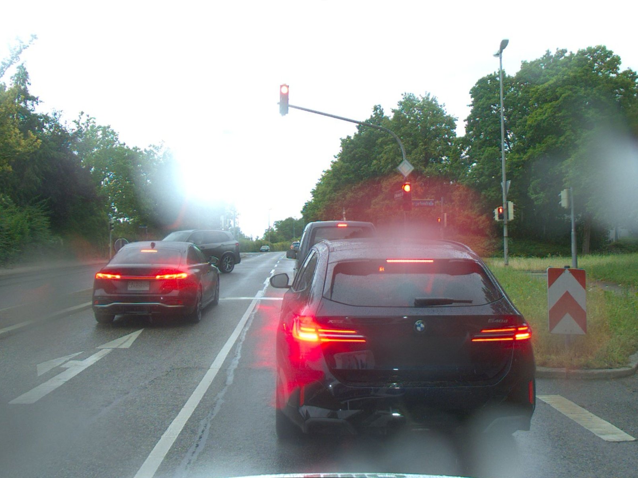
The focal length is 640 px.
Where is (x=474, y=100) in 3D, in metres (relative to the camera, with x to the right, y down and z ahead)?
(12.70, -10.76, 52.32)

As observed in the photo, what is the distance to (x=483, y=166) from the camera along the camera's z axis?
1916 inches

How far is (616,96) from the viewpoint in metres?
43.1

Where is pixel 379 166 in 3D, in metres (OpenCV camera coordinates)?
(5.79, -6.65, 62.17)

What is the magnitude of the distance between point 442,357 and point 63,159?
3832 cm

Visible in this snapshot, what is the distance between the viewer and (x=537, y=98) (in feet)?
150

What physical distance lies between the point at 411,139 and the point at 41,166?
33.6 m

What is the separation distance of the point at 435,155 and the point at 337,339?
59.8 m

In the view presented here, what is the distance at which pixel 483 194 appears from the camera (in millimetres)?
48358

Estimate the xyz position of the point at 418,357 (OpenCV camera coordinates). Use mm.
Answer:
(633, 720, 4114)

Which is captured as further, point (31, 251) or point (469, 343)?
point (31, 251)

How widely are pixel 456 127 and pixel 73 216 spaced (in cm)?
3529

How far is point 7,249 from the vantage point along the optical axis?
32.4 m

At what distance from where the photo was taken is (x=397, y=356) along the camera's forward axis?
162 inches

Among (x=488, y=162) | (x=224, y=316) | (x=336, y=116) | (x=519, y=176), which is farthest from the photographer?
(x=488, y=162)

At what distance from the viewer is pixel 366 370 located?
415 cm

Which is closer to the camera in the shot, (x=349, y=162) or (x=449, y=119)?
(x=449, y=119)

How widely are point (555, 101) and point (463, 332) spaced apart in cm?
4299

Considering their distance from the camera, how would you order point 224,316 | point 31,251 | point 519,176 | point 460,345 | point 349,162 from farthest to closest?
1. point 349,162
2. point 519,176
3. point 31,251
4. point 224,316
5. point 460,345

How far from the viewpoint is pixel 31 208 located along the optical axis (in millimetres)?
36708

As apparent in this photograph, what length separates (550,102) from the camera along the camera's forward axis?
45.6 meters

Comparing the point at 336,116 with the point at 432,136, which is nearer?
the point at 336,116

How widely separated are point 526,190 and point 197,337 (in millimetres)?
41421
